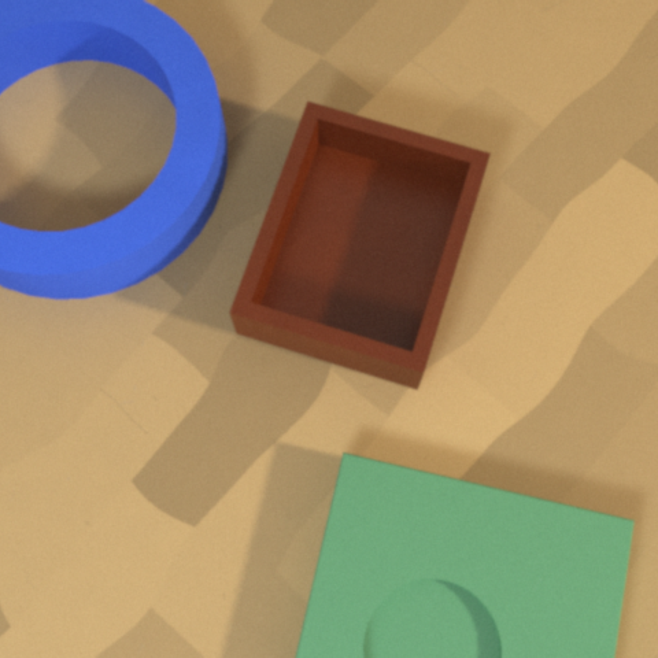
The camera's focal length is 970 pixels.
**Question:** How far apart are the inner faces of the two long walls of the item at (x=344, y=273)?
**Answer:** 0.052 meters

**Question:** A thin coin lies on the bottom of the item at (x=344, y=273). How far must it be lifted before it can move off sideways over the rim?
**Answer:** 0.018 meters

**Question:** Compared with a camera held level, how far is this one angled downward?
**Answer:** 73°

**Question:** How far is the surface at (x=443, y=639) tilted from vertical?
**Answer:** 90°

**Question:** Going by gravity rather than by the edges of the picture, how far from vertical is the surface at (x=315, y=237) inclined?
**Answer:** 90°

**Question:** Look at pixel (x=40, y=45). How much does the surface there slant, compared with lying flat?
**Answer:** 90°

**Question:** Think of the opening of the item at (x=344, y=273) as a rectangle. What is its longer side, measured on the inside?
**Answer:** 0.066 meters

